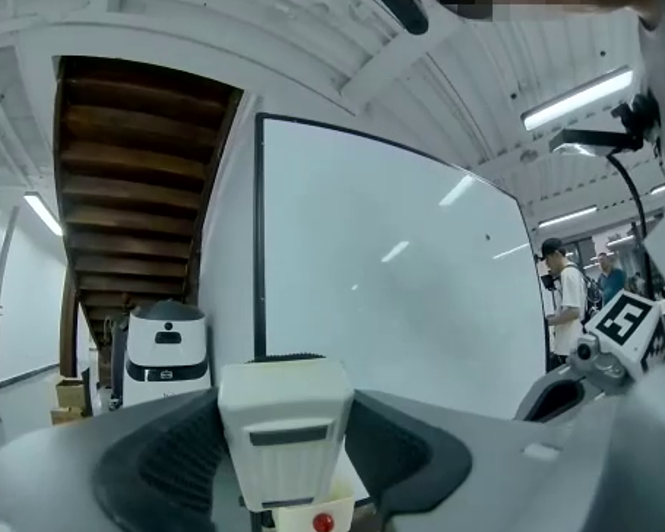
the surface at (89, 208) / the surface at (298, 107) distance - 1.88 m
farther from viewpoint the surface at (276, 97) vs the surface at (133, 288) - the surface at (133, 288)
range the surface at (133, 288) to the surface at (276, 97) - 2.25 m
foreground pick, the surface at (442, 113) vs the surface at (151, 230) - the surface at (151, 230)
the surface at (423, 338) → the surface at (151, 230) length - 2.12 m
